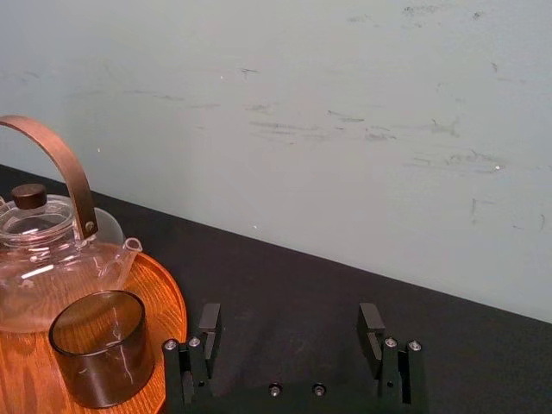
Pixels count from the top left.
Tell me if the spot at (429, 308) is beyond 91 cm from the camera. -> no
Determine whether the spot at (21, 270) or the spot at (220, 149) is closer to the camera. -> the spot at (21, 270)
I'd like to know which is nearer the camera: the spot at (436, 63) or the spot at (85, 121). -> the spot at (436, 63)
Out of the spot at (268, 398) and the spot at (174, 176), which is closer in? -> the spot at (268, 398)
